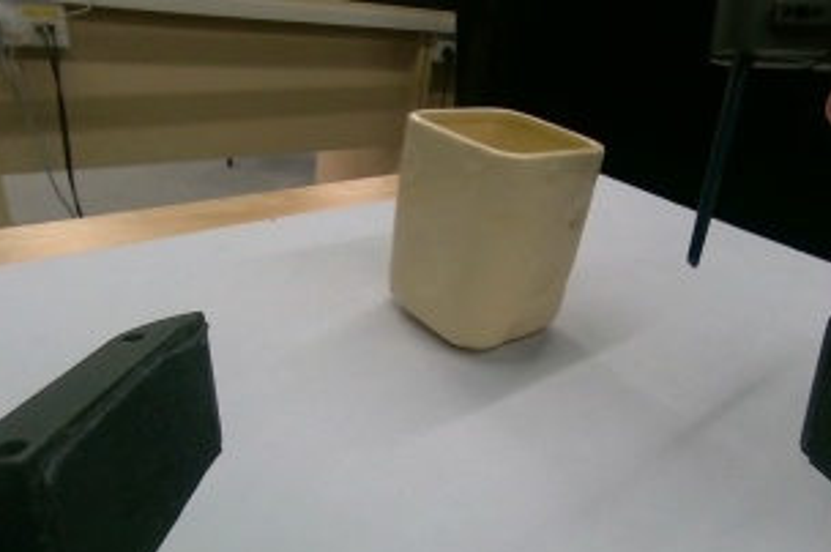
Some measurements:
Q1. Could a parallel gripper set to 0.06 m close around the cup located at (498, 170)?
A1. Nope.

